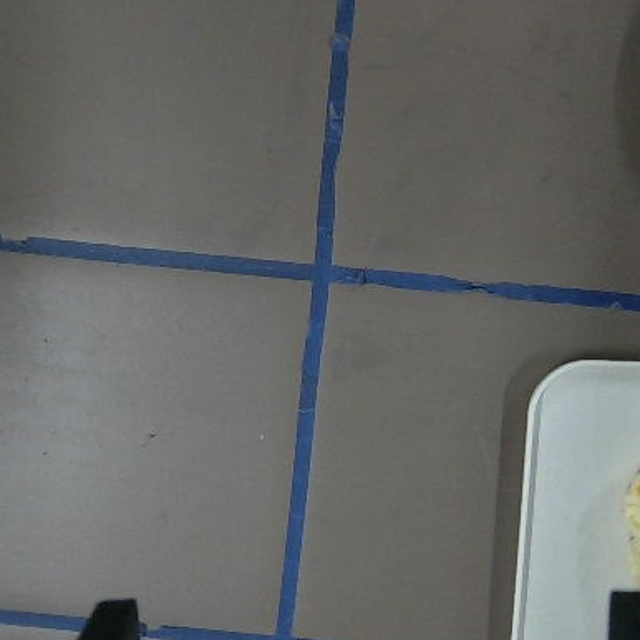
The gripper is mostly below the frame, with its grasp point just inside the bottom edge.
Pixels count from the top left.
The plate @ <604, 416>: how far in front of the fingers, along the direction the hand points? 30.4 centimeters
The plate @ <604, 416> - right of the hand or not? yes
